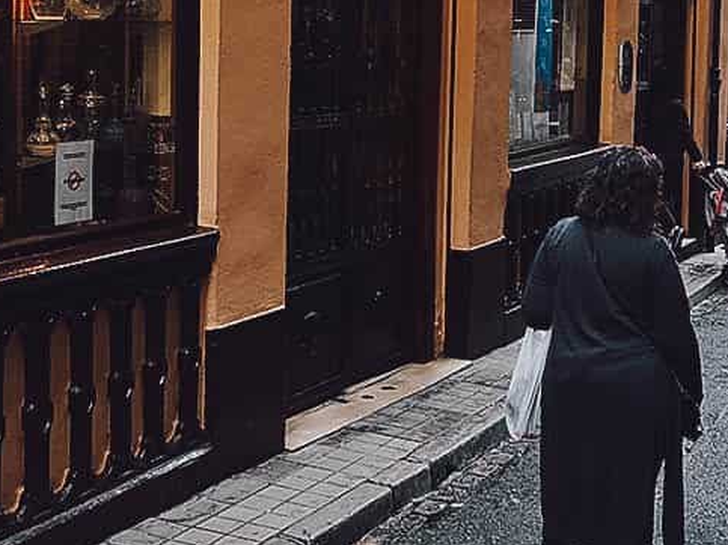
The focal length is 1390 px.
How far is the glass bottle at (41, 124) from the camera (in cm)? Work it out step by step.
Endpoints: (48, 85), (32, 156)
Real size ≈ 32.4 cm
Size in pixels = √((48 − 32)² + (156 − 85)²) = 73 px
Depth = focal length × real size / size in pixels = 1390 × 32.4 / 73 = 616.9 cm
